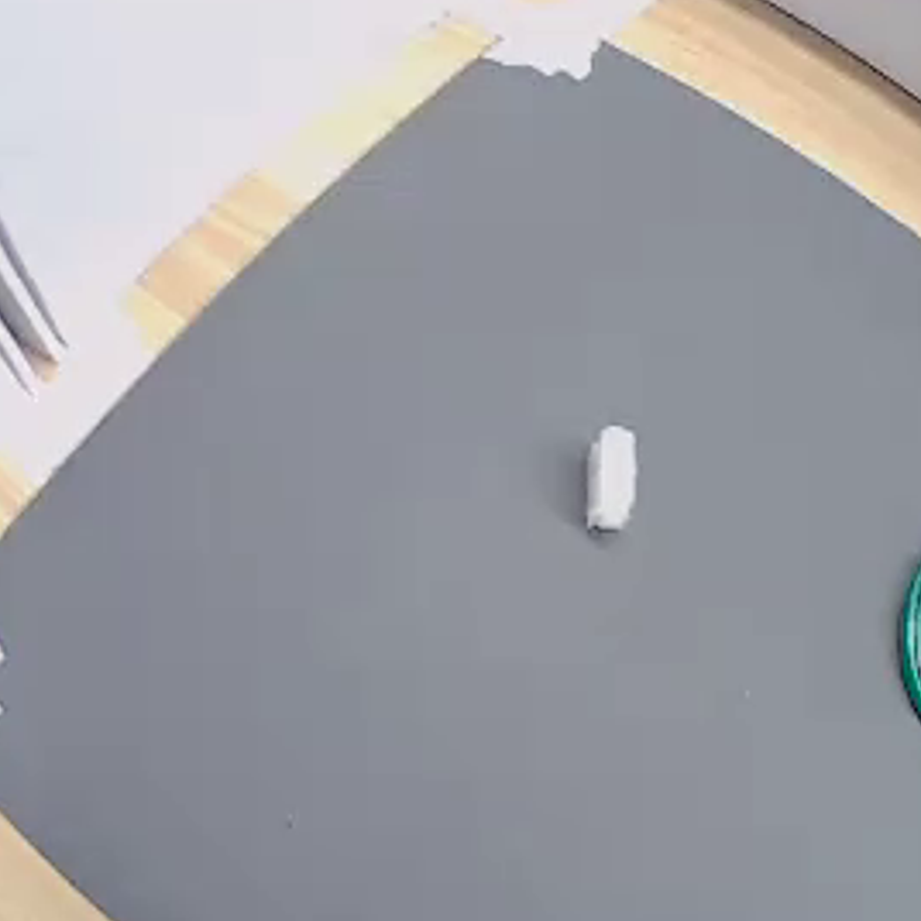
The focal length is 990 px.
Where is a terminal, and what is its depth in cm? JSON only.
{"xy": [613, 479], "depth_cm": 29.0}
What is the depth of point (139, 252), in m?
0.34
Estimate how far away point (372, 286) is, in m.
0.34
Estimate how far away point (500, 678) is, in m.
0.29
